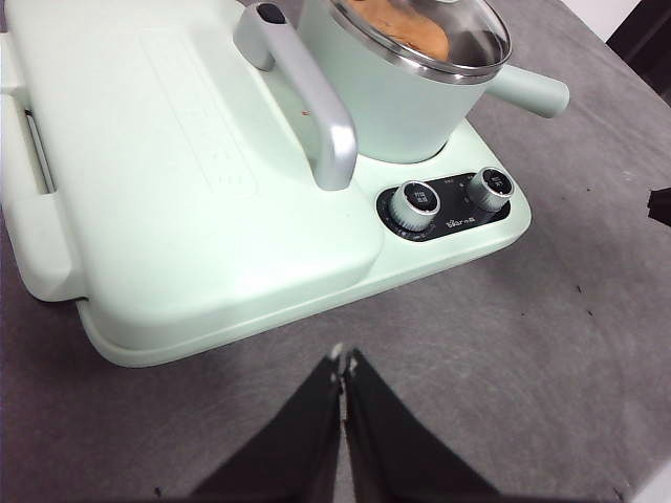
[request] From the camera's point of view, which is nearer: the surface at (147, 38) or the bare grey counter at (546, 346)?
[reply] The surface at (147, 38) is in front.
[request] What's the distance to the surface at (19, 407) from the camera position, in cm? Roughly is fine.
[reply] 25 cm from the camera.
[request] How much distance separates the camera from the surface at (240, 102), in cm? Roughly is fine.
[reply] Roughly 31 cm from the viewpoint.
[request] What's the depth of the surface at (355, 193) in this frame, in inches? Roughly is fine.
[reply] 12 in, roughly.
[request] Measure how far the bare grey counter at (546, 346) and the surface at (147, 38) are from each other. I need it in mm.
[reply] 384 mm or so.
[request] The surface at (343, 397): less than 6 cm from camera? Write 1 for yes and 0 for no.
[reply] 0
